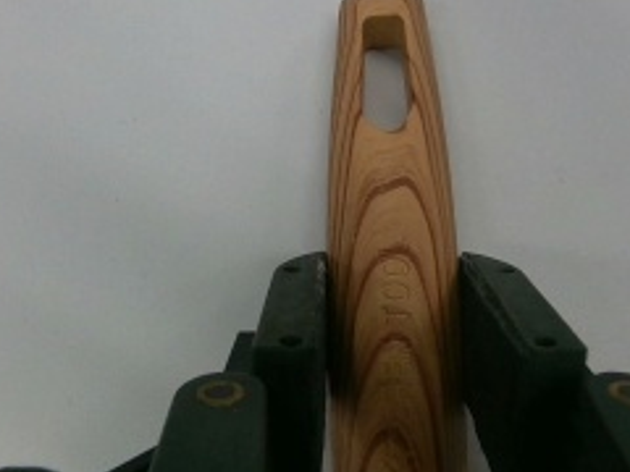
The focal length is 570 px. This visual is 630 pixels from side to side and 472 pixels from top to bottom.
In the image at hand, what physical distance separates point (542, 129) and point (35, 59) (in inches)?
4.08

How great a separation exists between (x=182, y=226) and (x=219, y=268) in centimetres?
1.1

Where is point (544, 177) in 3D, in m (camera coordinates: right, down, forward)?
(0.045, -0.012, 0.111)

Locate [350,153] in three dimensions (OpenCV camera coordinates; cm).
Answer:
(0.6, -1.3, 9.1)

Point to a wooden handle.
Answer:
[392, 213]

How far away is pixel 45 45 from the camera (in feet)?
0.40

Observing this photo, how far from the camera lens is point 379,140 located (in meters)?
0.09

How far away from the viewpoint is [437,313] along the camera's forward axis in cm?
8.6

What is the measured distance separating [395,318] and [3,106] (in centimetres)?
9.2

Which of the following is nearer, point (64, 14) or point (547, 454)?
point (547, 454)

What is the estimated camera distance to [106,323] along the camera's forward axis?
0.377 ft

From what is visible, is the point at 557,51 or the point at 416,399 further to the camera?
the point at 557,51

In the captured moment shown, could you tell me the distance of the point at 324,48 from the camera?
0.12 meters

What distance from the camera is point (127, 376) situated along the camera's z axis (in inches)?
4.47

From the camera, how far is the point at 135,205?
0.383 feet

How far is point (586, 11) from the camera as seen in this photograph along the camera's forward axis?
113 mm

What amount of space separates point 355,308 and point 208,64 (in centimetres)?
6.2
